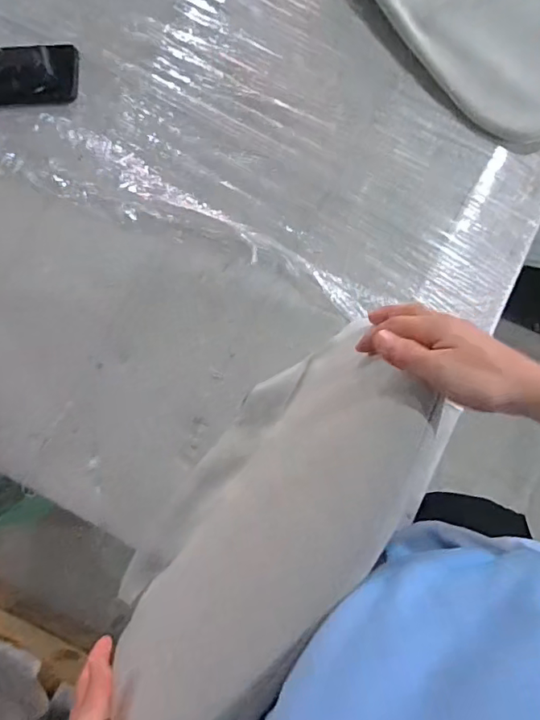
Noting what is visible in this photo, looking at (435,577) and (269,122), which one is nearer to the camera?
(435,577)

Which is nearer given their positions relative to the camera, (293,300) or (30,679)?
(293,300)

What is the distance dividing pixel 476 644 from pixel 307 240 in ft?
1.556

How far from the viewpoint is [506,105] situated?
629 millimetres

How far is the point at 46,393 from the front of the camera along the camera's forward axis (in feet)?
2.048

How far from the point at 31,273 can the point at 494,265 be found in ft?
1.886

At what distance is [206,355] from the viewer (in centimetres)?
62.1

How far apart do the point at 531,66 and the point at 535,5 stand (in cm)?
8.4

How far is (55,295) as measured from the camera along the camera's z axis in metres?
0.635

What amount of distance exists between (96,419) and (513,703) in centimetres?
51.6

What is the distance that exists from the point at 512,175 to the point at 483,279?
0.486ft

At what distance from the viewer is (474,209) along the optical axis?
24.52 inches

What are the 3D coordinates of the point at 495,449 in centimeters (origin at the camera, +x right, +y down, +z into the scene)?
(59.0, 23.1, 130.2)

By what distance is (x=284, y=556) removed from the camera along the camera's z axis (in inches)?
17.50

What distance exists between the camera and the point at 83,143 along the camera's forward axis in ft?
2.175

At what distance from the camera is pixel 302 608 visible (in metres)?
0.407

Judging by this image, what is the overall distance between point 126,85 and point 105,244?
0.723 feet

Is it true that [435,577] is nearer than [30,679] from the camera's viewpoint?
Yes

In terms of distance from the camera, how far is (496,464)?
1.300m

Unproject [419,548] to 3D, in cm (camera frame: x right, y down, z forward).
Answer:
(14.5, 17.9, 49.1)

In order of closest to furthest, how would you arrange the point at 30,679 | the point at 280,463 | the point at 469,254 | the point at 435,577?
the point at 435,577, the point at 280,463, the point at 469,254, the point at 30,679

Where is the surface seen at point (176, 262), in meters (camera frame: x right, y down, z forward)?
(-0.115, -0.125, 0.644)

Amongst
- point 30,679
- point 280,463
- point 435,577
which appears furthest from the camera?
point 30,679
